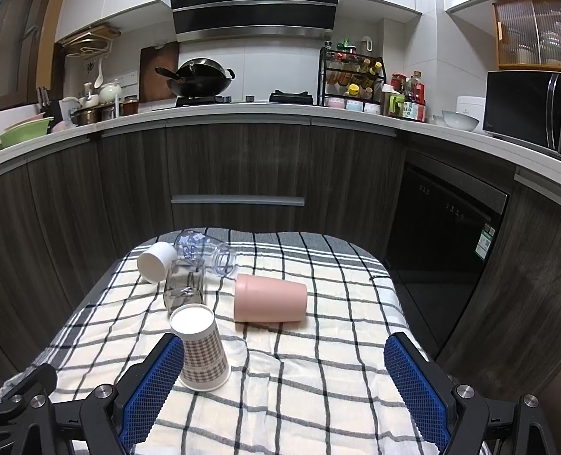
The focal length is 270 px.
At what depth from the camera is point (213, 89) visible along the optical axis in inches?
45.76

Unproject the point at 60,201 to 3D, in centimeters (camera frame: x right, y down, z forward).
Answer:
(-87.3, -13.8, 79.0)

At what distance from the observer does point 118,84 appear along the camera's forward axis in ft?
4.165

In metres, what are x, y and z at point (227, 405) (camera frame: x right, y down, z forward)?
(-0.064, 0.204, 0.253)

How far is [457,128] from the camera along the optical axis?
77.8 centimetres

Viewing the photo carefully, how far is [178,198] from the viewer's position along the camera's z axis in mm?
1119

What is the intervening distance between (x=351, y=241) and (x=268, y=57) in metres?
1.159

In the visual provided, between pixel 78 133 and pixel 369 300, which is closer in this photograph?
pixel 369 300

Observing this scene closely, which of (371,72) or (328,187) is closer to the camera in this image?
(328,187)

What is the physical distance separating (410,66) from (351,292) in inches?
53.36

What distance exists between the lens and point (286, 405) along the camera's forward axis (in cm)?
25.8

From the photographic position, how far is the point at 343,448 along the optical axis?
0.666ft

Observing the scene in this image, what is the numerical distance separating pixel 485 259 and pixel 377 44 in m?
1.312

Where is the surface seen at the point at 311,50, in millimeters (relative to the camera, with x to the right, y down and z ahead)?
(178, -1060, 1316)

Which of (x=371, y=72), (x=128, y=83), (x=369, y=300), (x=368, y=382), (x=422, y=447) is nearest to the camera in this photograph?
(x=422, y=447)

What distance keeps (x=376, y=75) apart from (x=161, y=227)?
135.5 centimetres

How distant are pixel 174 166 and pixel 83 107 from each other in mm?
954

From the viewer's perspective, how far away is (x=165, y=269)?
0.445 metres

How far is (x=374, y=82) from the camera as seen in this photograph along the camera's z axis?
1236 mm

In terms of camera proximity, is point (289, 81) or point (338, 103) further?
point (289, 81)

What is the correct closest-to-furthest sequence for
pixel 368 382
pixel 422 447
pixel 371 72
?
pixel 422 447 → pixel 368 382 → pixel 371 72

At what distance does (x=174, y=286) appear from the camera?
37.9cm

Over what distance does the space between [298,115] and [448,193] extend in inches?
24.20
